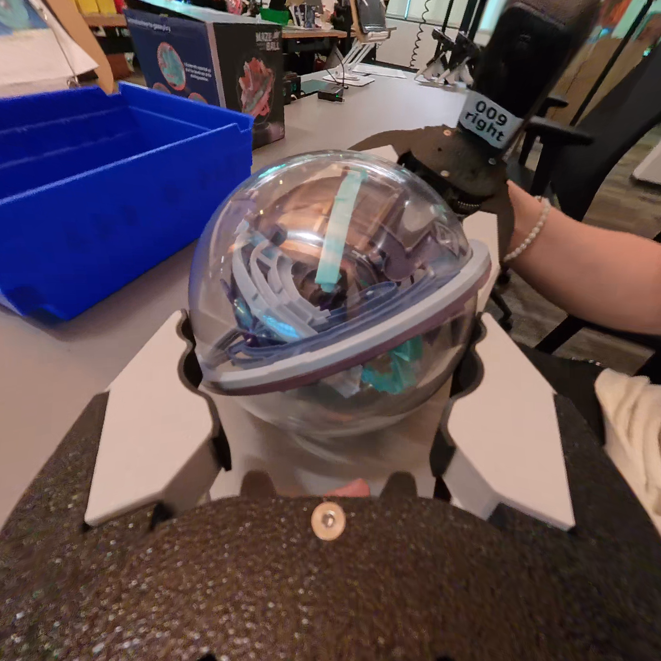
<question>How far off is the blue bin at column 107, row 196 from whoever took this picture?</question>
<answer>roughly 8.6 inches</answer>
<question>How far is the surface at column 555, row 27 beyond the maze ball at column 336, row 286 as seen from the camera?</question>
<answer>roughly 1.3 inches</answer>
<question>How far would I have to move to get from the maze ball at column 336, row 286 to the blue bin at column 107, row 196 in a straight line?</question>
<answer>roughly 9.1 inches</answer>
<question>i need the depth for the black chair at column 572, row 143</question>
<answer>roughly 29.7 inches</answer>
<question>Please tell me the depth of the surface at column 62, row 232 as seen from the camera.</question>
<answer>roughly 8.0 inches</answer>
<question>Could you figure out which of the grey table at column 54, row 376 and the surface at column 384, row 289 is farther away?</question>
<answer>the grey table at column 54, row 376</answer>
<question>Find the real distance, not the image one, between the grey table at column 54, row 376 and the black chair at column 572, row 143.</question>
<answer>roughly 45.6 inches</answer>
